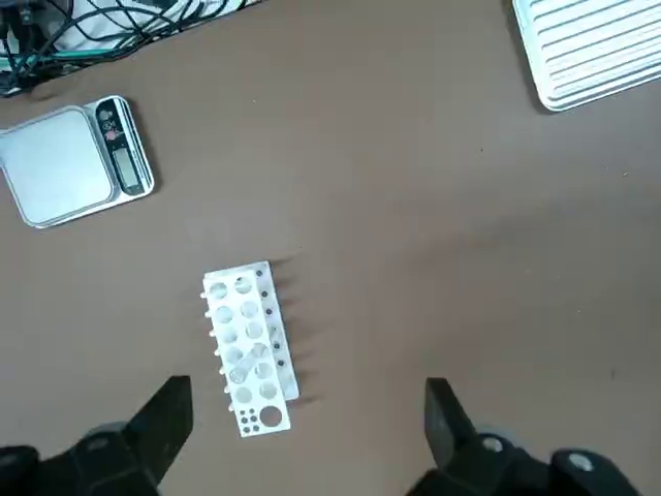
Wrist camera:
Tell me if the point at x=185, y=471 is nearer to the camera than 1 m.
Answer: yes
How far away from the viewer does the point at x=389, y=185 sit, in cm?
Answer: 58.9
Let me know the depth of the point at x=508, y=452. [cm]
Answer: 9.2
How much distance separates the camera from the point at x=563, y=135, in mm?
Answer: 571
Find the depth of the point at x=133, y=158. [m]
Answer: 0.582
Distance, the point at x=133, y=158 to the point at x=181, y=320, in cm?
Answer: 25.3
